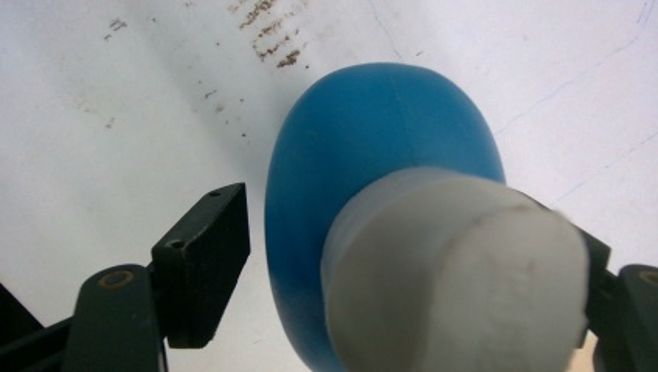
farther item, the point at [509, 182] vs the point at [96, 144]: The point at [509, 182].
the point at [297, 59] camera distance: 21.2 cm.
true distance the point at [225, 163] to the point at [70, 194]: 9.9 cm.
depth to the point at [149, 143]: 21.2 cm.
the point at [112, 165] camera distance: 21.1 cm.
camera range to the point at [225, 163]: 21.9 cm.
